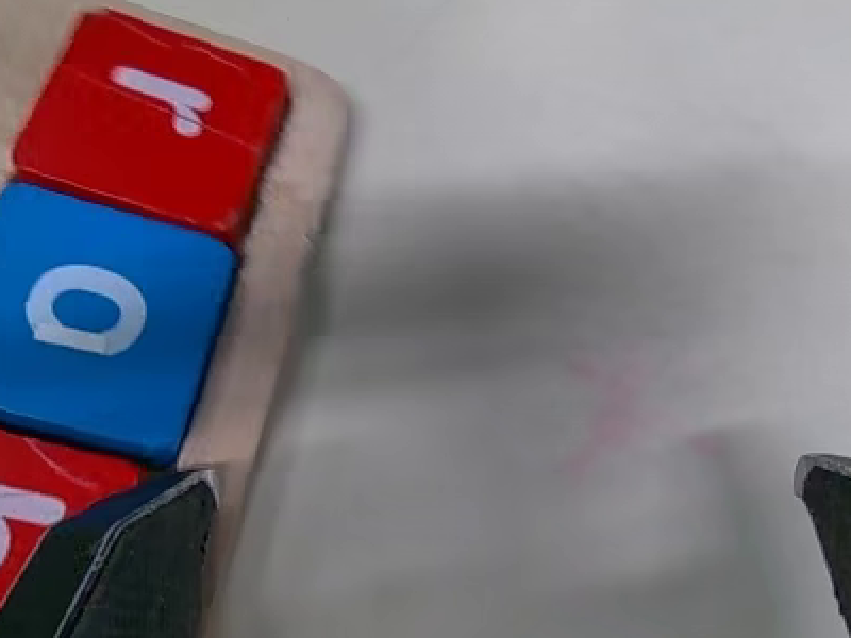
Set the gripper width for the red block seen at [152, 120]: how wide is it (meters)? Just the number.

0.03

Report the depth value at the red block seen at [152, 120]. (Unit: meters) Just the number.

0.12

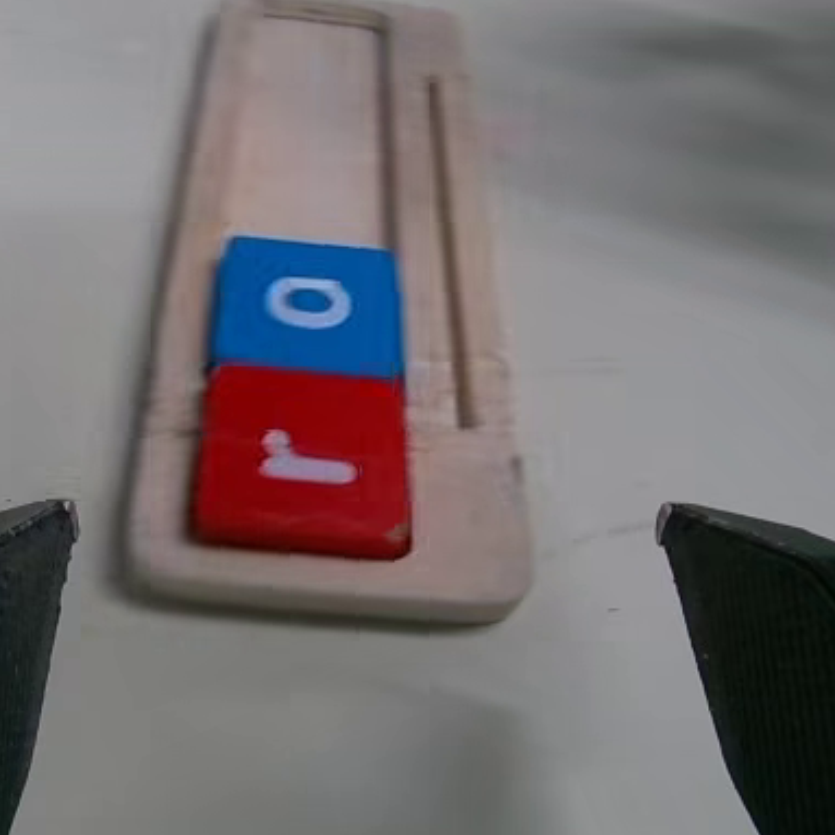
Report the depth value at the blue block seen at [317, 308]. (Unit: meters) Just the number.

0.16

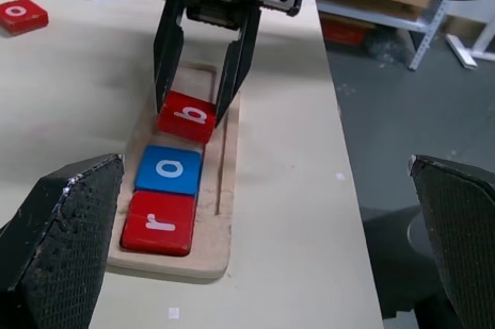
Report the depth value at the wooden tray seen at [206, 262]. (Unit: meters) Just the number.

0.21

